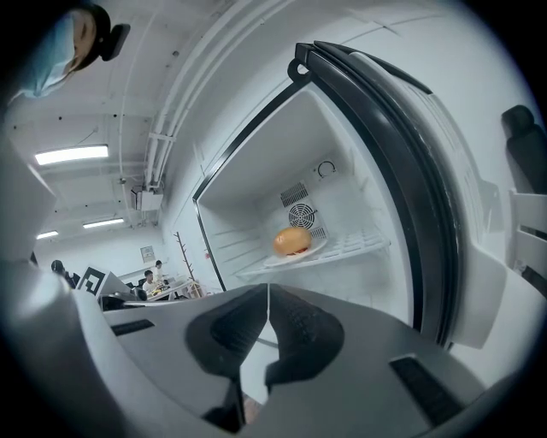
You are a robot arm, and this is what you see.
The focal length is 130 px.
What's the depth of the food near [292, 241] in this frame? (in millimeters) Roughly 272 millimeters from the viewpoint.
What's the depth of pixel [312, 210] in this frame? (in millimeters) Roughly 357 millimeters from the viewpoint.
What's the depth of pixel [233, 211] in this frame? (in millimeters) Roughly 419 millimeters from the viewpoint.
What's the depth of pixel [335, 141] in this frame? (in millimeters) Roughly 224 millimeters from the viewpoint.
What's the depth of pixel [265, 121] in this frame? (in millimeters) Roughly 174 millimeters from the viewpoint.
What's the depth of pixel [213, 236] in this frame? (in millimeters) Roughly 339 millimeters from the viewpoint.
